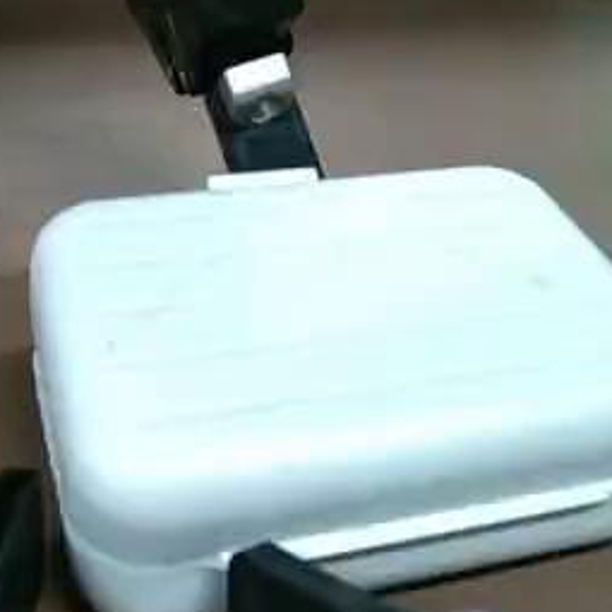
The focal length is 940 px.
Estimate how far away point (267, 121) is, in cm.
21.5
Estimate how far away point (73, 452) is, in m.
0.137
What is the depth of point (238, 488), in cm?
13.2
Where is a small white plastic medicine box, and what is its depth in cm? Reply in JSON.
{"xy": [390, 375], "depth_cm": 14.4}
